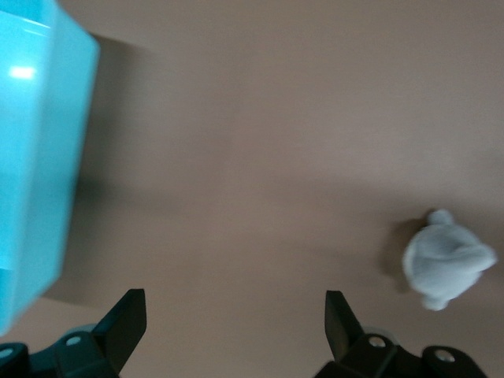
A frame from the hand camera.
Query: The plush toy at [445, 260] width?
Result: 0.101 m
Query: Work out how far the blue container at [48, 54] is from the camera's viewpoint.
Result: 0.253 m
